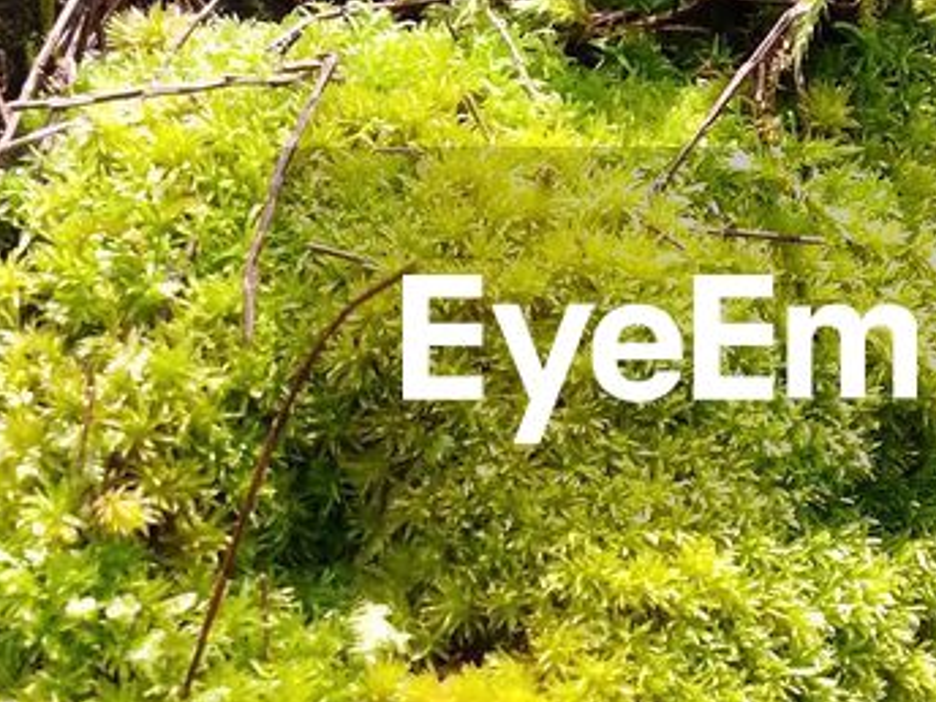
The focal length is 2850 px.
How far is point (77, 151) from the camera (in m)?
0.401
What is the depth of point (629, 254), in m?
0.399
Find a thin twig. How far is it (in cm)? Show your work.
Position in the image: (262, 463)
Endpoints: (180, 697), (393, 265)
Span in pixels = √((393 − 180)² + (697 − 265)²) = 482 px
Physical span ≈ 6.5 cm
Distance from the camera = focal length × physical span / span in pixels = 2850 × 6.5 / 482 = 38.4 cm
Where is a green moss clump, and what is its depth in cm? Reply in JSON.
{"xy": [635, 635], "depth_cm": 37.4}
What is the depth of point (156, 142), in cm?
40.1
